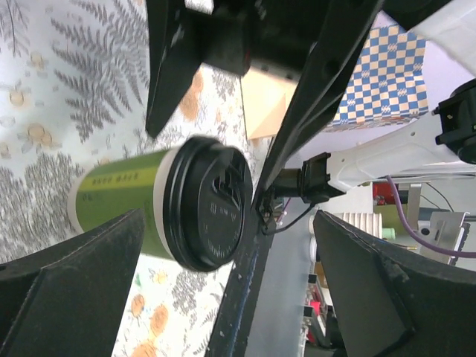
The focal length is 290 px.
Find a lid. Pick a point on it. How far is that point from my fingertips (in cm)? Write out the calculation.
Where the fingertips would meet: pixel (229, 216), depth ≈ 14.9 cm
Lid: pixel (209, 189), depth ≈ 16.9 cm
Ahead = object depth - fingertip depth = 16.9 - 14.9 = 2.0 cm
Right of the fingertips ≈ -1.2 cm
Down from the fingertips ≈ -1.3 cm
Total distance = √(ahead² + right² + down²) = √(2.0² + (-1.2)² + (-1.3)²) = 2.7 cm
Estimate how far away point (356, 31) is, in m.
0.140
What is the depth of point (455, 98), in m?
0.369
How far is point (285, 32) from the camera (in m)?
0.181
